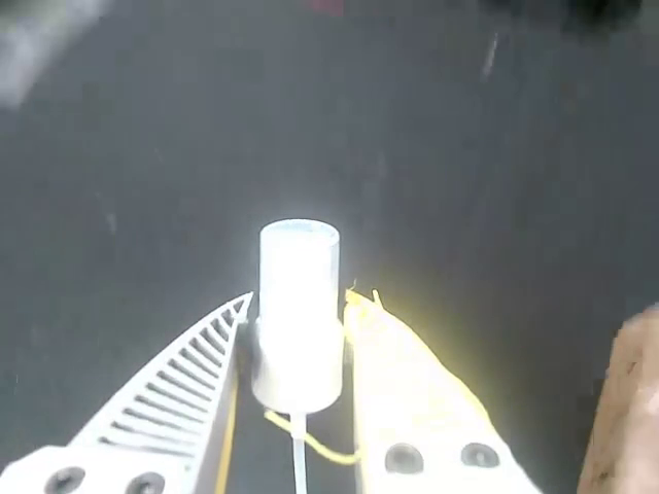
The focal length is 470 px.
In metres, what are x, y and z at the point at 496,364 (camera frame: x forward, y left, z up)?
(0.291, -0.111, -0.076)

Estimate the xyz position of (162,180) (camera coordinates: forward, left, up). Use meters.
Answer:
(0.364, 0.120, 0.047)

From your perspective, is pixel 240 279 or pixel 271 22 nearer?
pixel 240 279

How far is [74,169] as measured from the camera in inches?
14.95

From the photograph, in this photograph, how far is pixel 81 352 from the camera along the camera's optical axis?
31.9 centimetres

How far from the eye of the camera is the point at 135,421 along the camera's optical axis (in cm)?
8.4

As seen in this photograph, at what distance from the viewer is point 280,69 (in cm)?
39.2

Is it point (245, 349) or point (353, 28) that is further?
point (353, 28)

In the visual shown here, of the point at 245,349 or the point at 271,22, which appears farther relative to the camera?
the point at 271,22

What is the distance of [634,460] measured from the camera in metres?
0.242

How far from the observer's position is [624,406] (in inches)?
10.46

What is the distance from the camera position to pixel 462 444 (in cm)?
7.9

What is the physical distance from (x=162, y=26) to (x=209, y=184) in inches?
7.04

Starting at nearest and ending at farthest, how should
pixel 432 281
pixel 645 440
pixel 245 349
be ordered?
pixel 245 349, pixel 645 440, pixel 432 281

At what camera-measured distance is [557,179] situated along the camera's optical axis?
0.333 meters

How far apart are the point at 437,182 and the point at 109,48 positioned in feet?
1.040

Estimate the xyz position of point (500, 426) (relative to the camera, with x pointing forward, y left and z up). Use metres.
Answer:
(0.280, -0.109, -0.110)

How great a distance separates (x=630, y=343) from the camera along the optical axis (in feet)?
0.931

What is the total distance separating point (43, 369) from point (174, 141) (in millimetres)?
190

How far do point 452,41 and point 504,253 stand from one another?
0.604 feet

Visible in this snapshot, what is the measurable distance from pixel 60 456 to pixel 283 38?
0.392 metres

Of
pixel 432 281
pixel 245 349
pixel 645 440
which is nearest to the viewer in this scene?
pixel 245 349

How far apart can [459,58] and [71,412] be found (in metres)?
0.381
